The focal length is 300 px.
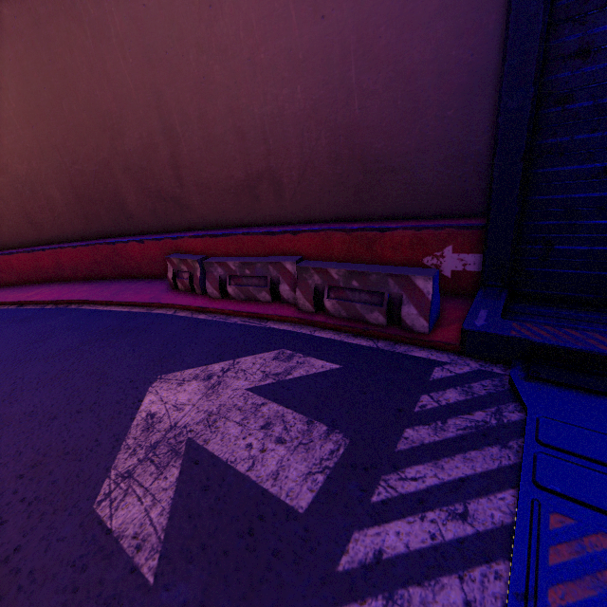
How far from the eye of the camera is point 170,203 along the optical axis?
884cm

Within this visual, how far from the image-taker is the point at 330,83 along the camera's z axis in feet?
18.7

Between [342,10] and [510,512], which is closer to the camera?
[510,512]

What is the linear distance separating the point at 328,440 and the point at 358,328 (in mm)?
2143

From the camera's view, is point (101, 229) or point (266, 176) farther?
point (101, 229)

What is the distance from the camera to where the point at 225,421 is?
3.77 m

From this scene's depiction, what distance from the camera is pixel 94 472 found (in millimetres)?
3371

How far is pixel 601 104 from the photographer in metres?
3.62

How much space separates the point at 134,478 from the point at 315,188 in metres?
6.03

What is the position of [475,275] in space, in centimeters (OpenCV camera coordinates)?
(297, -48, 523)

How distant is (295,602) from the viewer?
2113mm

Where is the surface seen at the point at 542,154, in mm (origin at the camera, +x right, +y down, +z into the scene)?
(3224, -2019, 4102)

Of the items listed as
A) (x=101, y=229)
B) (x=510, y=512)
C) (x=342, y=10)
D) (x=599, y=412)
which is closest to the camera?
(x=510, y=512)

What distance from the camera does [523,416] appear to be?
318 centimetres

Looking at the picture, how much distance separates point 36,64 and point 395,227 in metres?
10.8

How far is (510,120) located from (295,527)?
531 cm

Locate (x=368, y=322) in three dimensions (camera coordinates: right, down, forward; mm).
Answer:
(1092, 327, 5102)

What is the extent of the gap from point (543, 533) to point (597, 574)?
294 millimetres

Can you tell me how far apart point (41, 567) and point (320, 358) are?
11.5 feet

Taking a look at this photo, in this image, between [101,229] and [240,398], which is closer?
[240,398]

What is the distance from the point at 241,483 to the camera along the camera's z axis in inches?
118

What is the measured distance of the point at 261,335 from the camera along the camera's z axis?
559 centimetres

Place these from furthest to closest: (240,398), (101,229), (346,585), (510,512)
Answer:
(101,229) > (240,398) > (510,512) > (346,585)
